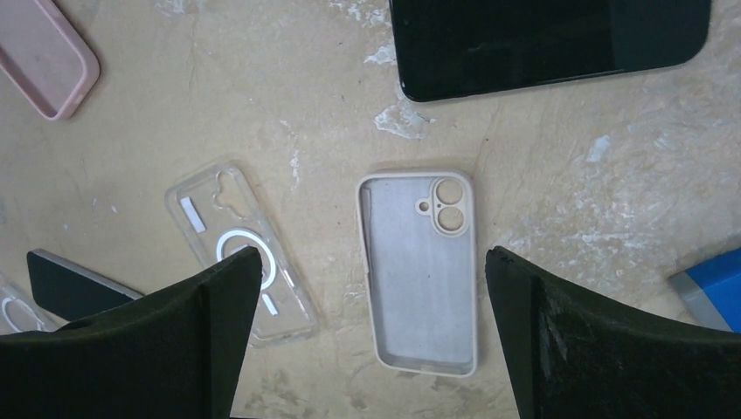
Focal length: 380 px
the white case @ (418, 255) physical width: 7.5 centimeters.
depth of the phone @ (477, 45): 20.1 centimeters.
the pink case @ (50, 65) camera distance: 29.2 centimeters.
